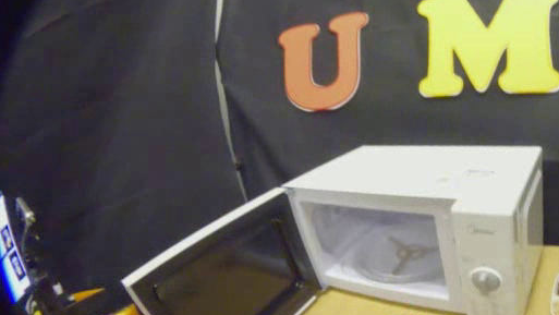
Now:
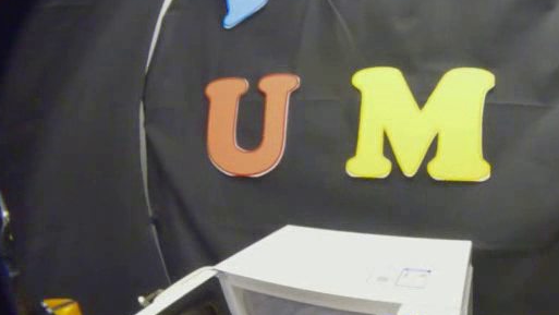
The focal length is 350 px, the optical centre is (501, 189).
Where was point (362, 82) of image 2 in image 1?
[427, 9]
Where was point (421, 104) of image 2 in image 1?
[487, 22]
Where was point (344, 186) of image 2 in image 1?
[419, 108]
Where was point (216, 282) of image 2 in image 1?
[284, 199]
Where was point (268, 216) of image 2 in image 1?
[347, 145]
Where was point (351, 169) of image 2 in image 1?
[424, 90]
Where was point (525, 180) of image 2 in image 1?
out of view
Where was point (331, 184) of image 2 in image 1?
[407, 108]
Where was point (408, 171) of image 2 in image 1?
[479, 87]
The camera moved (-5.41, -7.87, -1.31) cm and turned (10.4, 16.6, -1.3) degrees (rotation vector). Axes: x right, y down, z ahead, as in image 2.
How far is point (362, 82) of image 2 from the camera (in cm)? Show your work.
Same point in image 1: (427, 9)
Lens distortion: too large to triangulate
Estimated depth ≈ 76.8 cm
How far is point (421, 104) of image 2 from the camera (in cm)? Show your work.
Same point in image 1: (487, 22)
Lens distortion: too large to triangulate
Estimated depth ≈ 79.1 cm
